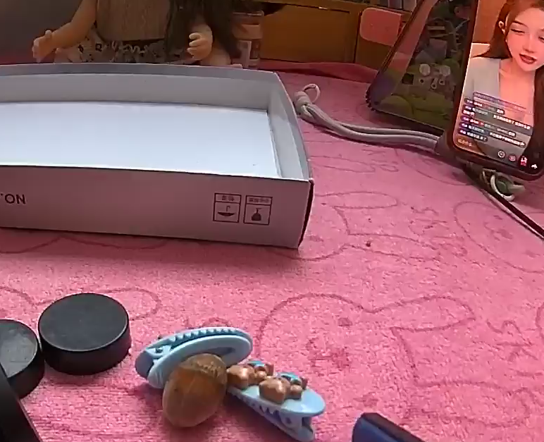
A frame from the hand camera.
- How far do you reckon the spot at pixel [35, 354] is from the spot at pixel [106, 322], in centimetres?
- 2.9 cm.
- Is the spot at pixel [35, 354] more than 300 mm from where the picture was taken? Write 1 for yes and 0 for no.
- 0
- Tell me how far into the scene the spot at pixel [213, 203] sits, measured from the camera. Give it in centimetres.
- 24.1 cm.
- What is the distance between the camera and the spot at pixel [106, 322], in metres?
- 0.179 m.
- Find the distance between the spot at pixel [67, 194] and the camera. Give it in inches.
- 9.2 in.
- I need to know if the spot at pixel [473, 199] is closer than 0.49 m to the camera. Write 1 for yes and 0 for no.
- 1
